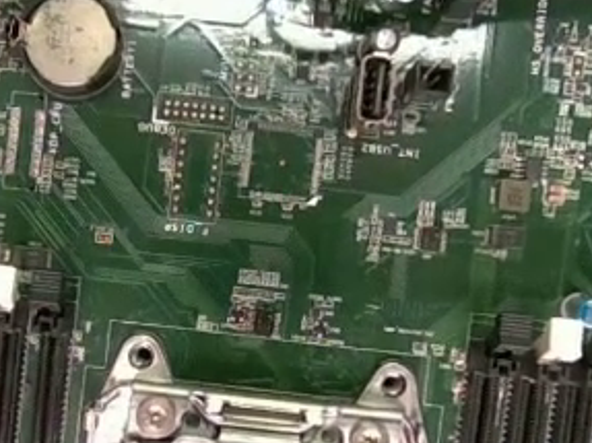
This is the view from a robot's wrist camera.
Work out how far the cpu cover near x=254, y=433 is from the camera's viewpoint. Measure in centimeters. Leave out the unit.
17.2
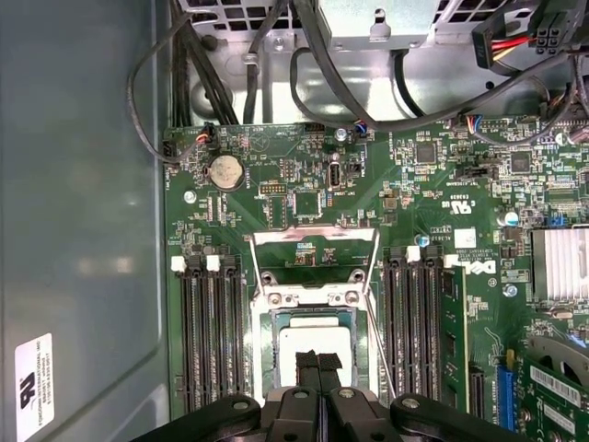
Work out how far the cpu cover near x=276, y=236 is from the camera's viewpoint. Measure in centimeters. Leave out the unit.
22.0
